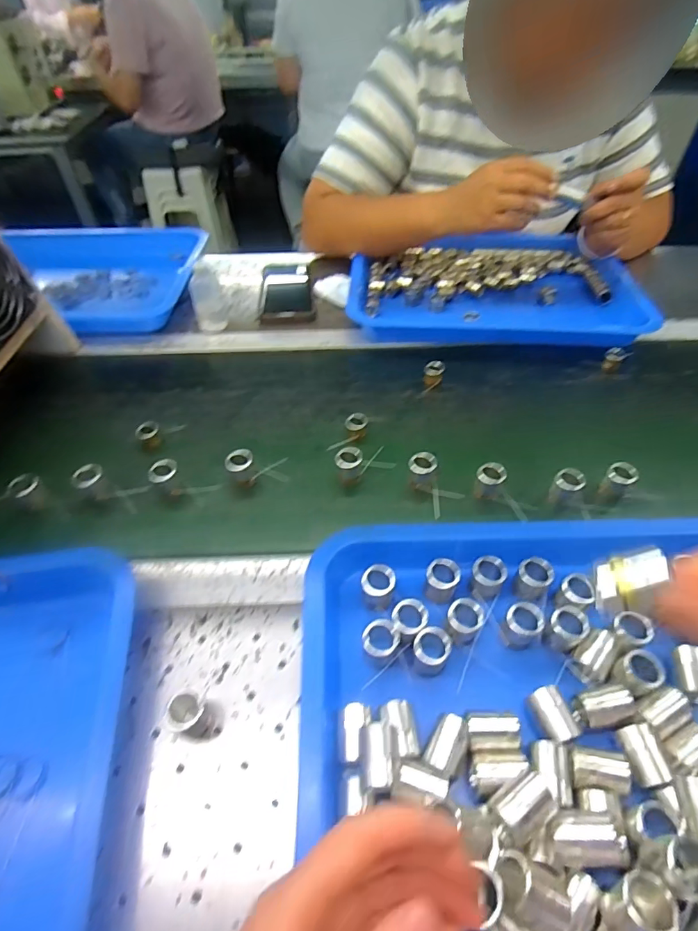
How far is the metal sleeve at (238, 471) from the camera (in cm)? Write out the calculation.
Edge pixels: (241, 448), (241, 488)
Physical size across the line of sight: about 3.7 cm
Size in the image = 488 - 448 = 40 px
Focal length: about 470 px
Depth = focal length * physical size / size in the image = 470 * 3.7 / 40 = 43.5 cm
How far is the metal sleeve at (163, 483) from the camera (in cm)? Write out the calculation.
Edge pixels: (166, 458), (166, 500)
Physical size across the line of sight: about 3.8 cm
Size in the image = 500 - 458 = 42 px
Depth = focal length * physical size / size in the image = 470 * 3.8 / 42 = 42.5 cm
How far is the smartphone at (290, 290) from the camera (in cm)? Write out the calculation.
Edge pixels: (286, 264), (286, 323)
Physical size across the line of sight: about 8.5 cm
Size in the image = 323 - 264 = 59 px
Depth = focal length * physical size / size in the image = 470 * 8.5 / 59 = 67.7 cm
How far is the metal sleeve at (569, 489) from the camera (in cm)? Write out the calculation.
Edge pixels: (567, 467), (567, 505)
Physical size across the line of sight: about 3.4 cm
Size in the image = 505 - 467 = 38 px
Depth = focal length * physical size / size in the image = 470 * 3.4 / 38 = 42.1 cm
